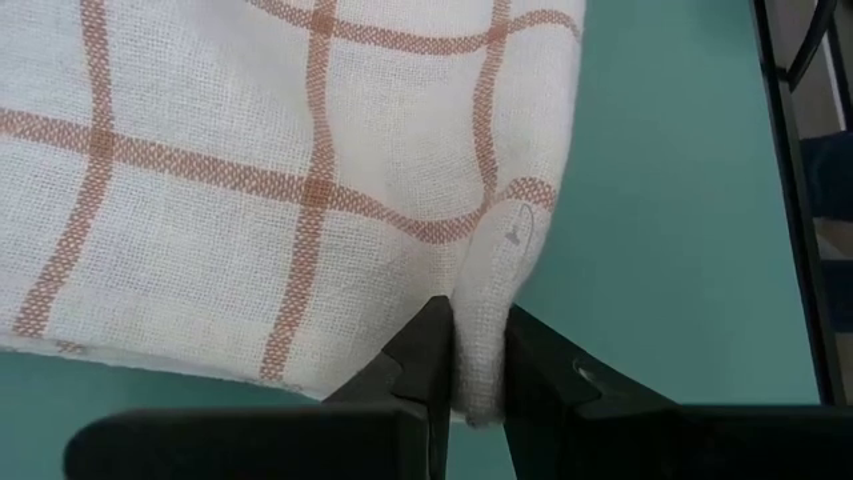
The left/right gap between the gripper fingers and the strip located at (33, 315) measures 10 cm to the left.
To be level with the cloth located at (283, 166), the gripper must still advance 2 cm.
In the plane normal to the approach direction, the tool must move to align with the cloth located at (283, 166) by 5 cm to the left and 4 cm up.
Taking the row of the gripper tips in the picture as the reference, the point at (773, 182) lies above it.
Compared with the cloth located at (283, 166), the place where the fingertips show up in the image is lower.
